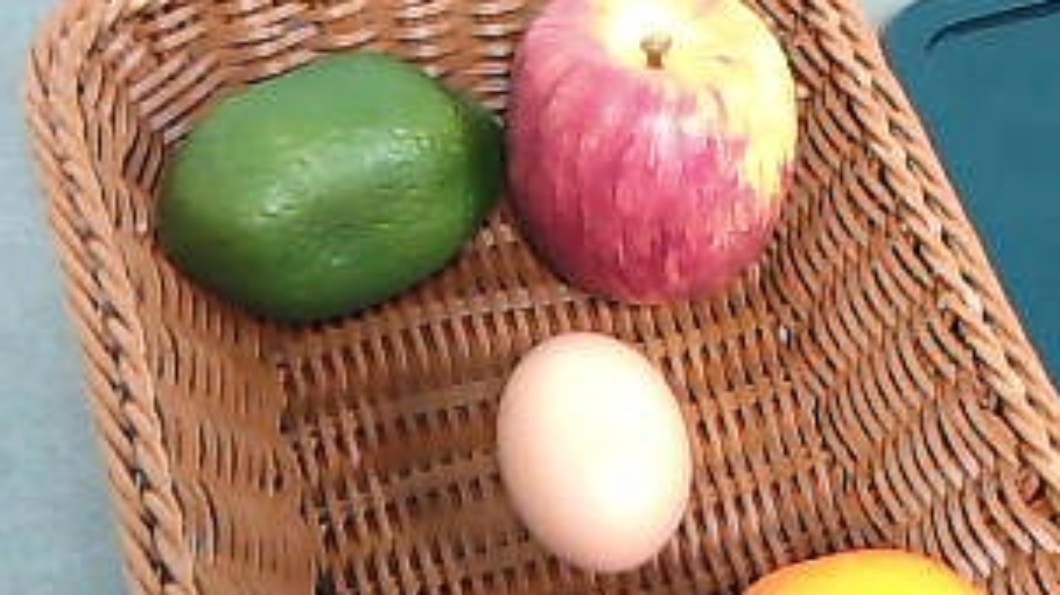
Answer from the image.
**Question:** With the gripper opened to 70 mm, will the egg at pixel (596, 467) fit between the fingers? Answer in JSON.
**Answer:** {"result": true}

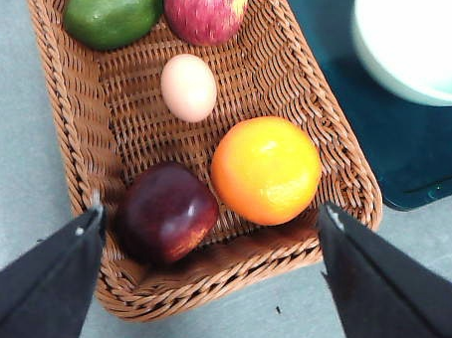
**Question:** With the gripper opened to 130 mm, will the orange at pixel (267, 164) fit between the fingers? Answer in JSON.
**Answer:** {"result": true}

